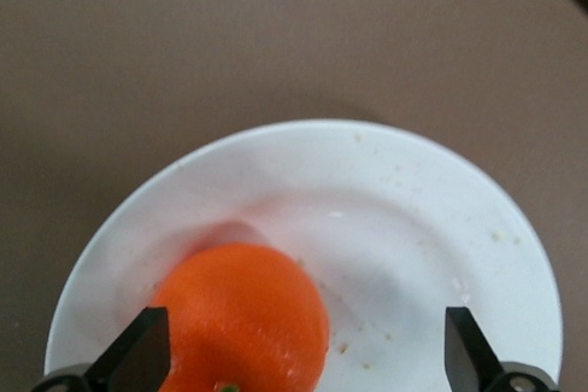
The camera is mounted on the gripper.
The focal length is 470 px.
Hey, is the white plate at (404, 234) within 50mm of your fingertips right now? no
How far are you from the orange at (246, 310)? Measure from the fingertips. 22mm
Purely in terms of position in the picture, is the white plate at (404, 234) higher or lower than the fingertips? higher
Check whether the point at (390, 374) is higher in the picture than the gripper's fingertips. no
